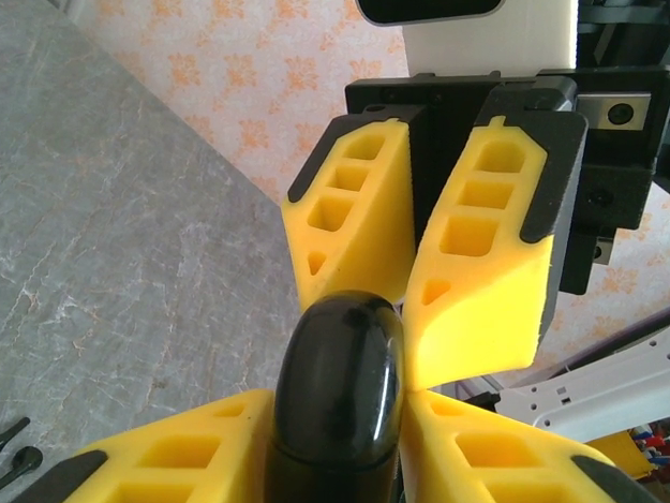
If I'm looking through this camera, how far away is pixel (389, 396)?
Looks like 2.7 inches.
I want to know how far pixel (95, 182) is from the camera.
It's 17.4 inches away.
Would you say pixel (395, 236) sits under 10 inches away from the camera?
Yes
